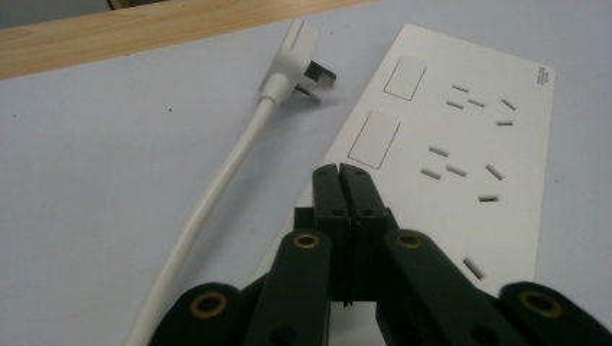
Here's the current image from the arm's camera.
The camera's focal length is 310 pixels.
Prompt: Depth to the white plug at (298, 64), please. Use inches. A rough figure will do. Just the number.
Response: 6

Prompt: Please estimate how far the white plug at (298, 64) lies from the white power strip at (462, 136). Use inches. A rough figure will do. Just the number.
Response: 3

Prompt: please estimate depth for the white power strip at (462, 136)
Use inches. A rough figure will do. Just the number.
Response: 5

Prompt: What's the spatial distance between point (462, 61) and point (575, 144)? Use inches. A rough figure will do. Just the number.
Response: 3

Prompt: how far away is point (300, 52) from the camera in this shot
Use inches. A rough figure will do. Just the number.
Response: 6

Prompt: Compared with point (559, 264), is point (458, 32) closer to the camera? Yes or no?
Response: no

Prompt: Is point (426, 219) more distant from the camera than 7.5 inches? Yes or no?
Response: no

